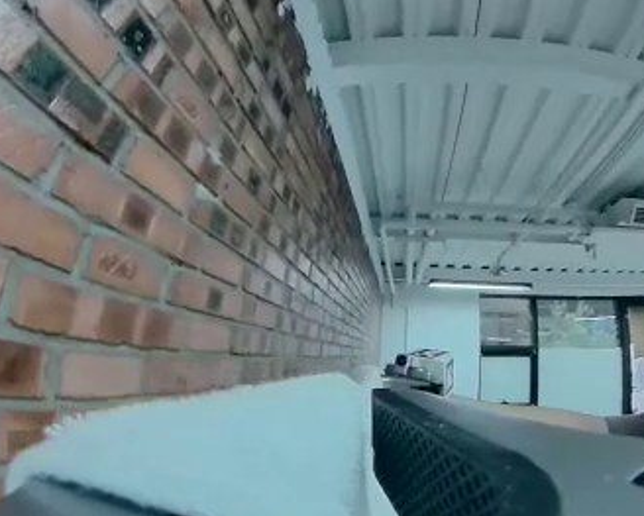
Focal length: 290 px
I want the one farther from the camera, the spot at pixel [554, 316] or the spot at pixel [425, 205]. the spot at pixel [554, 316]
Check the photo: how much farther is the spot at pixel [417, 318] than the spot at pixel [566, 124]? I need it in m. 2.74 meters
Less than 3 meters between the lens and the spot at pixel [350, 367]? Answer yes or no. yes
